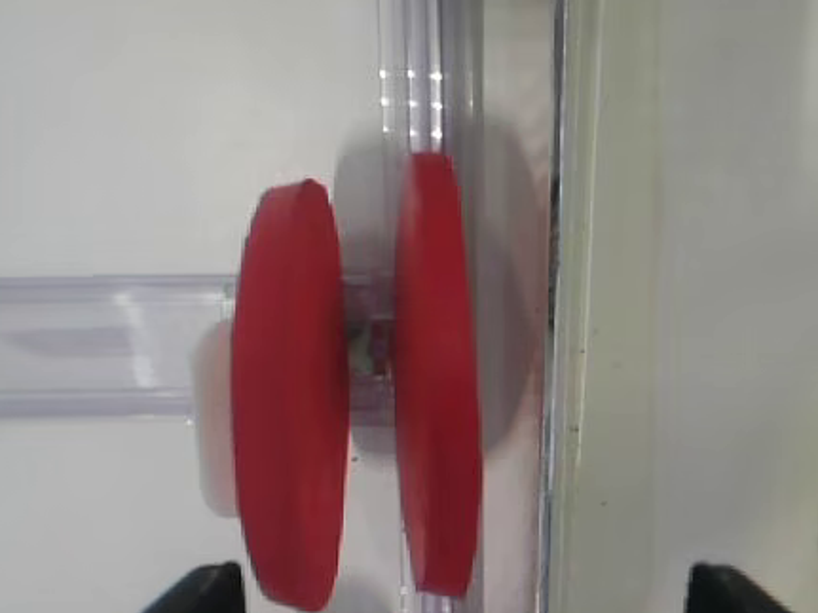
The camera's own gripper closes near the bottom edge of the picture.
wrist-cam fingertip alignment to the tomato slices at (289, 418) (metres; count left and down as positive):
(0.03, -0.01)
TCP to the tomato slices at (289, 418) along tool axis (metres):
0.03
